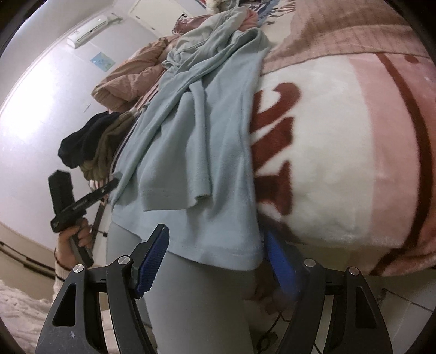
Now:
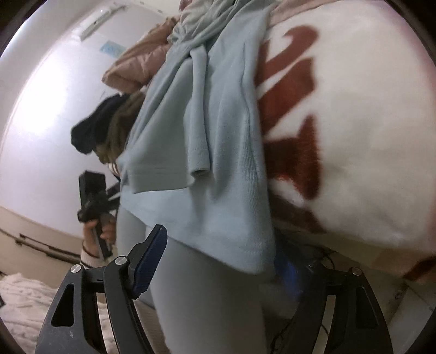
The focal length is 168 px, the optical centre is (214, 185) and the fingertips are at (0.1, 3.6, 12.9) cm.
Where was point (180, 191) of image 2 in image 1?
[177, 211]
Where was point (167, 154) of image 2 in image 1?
[171, 180]
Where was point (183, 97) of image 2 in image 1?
[185, 131]
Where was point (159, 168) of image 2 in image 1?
[165, 192]
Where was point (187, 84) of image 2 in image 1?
[188, 119]
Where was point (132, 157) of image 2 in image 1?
[143, 181]
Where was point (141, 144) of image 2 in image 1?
[149, 170]
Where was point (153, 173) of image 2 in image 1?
[161, 195]
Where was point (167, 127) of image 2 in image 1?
[171, 157]
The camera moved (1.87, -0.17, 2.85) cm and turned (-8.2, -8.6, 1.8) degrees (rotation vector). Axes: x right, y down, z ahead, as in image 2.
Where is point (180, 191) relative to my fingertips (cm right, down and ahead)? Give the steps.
Same point in image 1: (177, 211)
Lens distortion: small
Without the rotation = (177, 211) rotated by (8.2, 8.6, -1.8) degrees = (204, 187)
Shift in x = 204 - 180 = 24 px
Pixels from centre = 204 - 214 = -10 px
Depth = (focal length * move right - pixels from centre * move ahead) / shift = (168 * 1.87 - (-10) * 2.85) / 24 = (314.16 - (-28.5)) / 24 = 342.66 / 24 = 14.3 cm
Right of the camera = (x - centre x) * depth / focal length = (180 - 214) * 14.3 / 168 = -2.9 cm
Down from the camera = (y - centre y) * depth / focal length = (191 - 185) * 14.3 / 168 = 0.5 cm
Offset = (right, down, depth) - fingertips = (-2.9, 0.5, 14.3) - (0.1, 3.6, 12.9) = (-3.0, -3.1, 1.4) cm
Would closing now pinch that exact spot? no
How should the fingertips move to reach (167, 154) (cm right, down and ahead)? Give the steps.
Same point in image 1: (171, 180)
Lens distortion: small
Without the rotation = (171, 180) rotated by (8.2, 8.6, -1.8) degrees = (196, 157)
Shift in x = 196 - 167 = 29 px
Pixels from centre = 196 - 214 = -18 px
Depth = (focal length * move right - pixels from centre * move ahead) / shift = (168 * 1.87 - (-18) * 2.85) / 29 = (314.16 - (-51.3)) / 29 = 365.46 / 29 = 12.6 cm
Right of the camera ~ -3.7 cm
Down from the camera ~ -2.5 cm
Offset = (right, down, depth) - fingertips = (-3.7, -2.5, 12.6) - (0.1, 3.6, 12.9) = (-3.8, -6.1, -0.3) cm
Would closing now pinch that exact spot? no
